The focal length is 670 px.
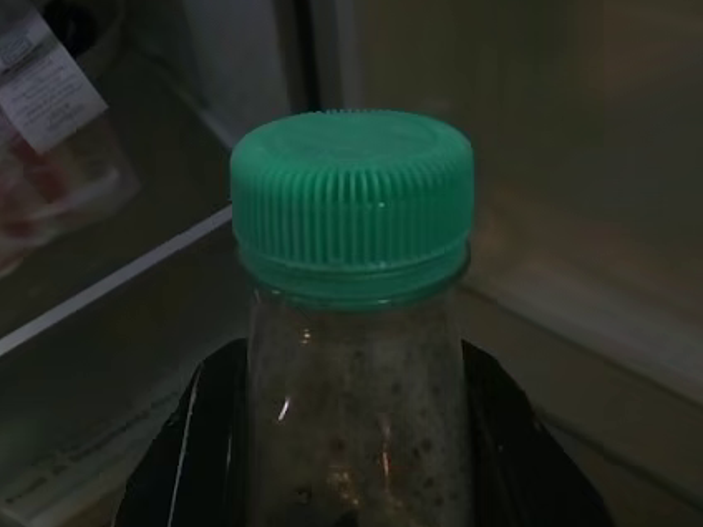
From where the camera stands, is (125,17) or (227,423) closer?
(227,423)

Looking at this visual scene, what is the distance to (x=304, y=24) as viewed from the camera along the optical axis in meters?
0.365

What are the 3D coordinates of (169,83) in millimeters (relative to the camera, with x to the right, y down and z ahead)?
(-167, -166, 594)

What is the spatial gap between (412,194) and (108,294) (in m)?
0.457

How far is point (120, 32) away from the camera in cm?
61.0

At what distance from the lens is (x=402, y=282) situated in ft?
0.241

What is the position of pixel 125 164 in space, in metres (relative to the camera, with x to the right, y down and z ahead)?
(-0.183, -0.080, 0.525)

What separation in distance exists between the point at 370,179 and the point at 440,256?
13 millimetres

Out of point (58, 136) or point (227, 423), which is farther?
point (58, 136)

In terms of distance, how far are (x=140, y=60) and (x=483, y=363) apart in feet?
1.977

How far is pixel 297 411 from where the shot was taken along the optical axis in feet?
0.261

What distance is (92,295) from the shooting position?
0.482 metres

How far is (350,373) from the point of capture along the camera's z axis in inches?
3.03

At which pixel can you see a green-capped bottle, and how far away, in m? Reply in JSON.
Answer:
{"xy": [352, 312], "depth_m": 0.074}

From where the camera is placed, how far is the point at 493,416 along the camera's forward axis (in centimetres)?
8.7

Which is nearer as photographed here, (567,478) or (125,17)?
(567,478)

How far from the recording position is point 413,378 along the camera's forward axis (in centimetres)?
7.8

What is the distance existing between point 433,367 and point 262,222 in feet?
0.085
